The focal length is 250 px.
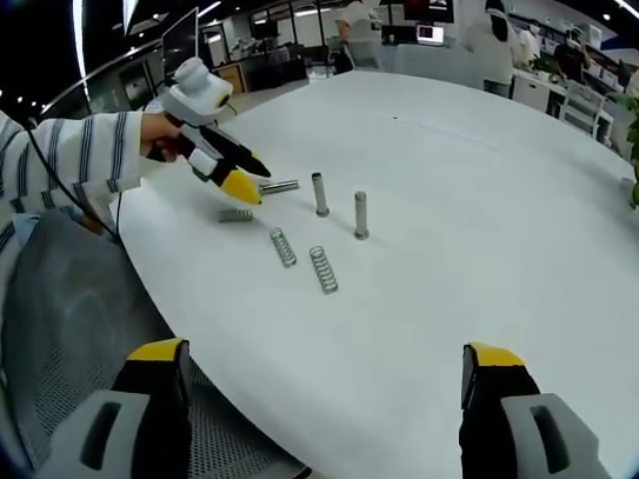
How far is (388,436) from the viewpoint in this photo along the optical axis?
142 mm

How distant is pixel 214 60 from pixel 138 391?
627.0 centimetres

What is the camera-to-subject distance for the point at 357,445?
0.14 meters

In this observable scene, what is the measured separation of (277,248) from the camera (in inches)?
11.27

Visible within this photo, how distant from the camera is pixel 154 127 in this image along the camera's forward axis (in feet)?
0.79

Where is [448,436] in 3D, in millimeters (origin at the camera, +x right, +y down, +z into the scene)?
(101, 154, 130)

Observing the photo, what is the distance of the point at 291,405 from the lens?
0.17m

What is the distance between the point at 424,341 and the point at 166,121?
1.214ft

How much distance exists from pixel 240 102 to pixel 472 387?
15.310 feet

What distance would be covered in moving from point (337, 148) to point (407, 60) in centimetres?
97.4

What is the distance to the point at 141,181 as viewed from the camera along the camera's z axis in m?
0.52

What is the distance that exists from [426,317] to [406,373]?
5.7 centimetres

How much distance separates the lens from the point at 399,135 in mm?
454

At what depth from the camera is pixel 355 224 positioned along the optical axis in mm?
273

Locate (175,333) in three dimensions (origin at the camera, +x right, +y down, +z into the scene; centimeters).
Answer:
(-15.6, 10.2, 22.6)

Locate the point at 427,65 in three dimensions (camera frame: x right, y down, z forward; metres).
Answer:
(0.522, -0.844, 0.908)

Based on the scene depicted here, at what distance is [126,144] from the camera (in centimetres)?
23.4

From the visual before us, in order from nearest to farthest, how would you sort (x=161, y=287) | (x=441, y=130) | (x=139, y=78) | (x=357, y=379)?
(x=357, y=379) < (x=161, y=287) < (x=441, y=130) < (x=139, y=78)

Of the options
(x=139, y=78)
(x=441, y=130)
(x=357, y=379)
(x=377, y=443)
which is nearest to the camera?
(x=377, y=443)

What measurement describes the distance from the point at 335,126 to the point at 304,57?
5.46m

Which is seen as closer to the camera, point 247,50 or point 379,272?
point 379,272

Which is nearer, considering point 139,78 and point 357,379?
point 357,379
